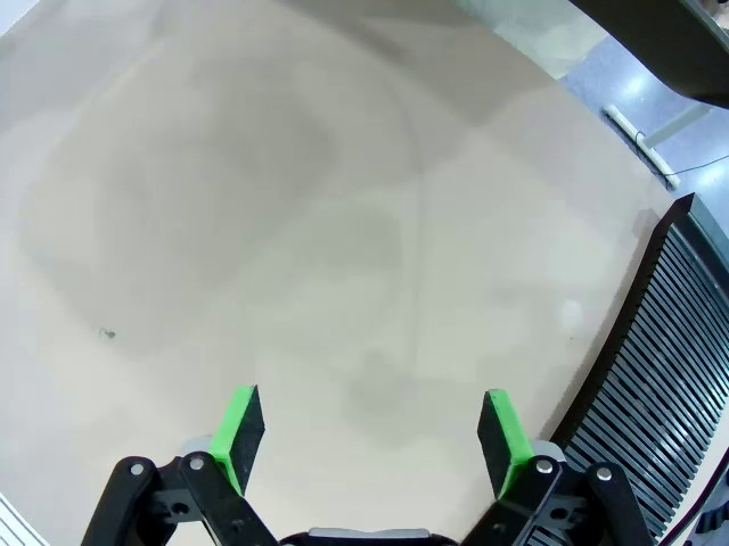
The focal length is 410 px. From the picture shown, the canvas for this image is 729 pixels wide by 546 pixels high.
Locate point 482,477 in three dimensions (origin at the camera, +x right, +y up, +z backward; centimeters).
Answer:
(8.5, -13.8, -26.4)

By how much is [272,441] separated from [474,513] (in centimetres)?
15.4

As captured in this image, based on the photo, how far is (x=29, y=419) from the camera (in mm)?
218

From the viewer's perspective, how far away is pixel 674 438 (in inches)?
10.47

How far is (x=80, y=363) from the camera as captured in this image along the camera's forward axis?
0.232 m

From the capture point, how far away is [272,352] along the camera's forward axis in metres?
0.255

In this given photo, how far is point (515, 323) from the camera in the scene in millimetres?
284

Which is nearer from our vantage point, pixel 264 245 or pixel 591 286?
pixel 264 245

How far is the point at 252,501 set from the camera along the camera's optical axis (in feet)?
0.782

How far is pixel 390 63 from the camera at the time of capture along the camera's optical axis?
0.990 feet

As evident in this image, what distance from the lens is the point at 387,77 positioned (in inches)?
11.76

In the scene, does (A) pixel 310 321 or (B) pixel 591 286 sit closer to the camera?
(A) pixel 310 321

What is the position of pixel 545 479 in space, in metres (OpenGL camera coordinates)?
(0.045, -0.048, -0.086)

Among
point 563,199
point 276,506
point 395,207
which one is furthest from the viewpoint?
point 563,199

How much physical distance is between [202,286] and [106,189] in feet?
0.356

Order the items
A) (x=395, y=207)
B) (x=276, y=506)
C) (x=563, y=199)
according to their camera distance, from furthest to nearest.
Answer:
1. (x=563, y=199)
2. (x=395, y=207)
3. (x=276, y=506)

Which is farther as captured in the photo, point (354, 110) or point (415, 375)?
point (354, 110)

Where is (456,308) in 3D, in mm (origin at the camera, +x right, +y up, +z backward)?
(64, -16, -278)

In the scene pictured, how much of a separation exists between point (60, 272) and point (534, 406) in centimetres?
36.3

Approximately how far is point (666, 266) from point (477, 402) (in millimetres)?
211

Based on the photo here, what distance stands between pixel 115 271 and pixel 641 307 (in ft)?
1.312

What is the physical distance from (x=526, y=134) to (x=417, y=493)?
0.295 metres

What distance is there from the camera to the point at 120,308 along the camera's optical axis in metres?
0.243
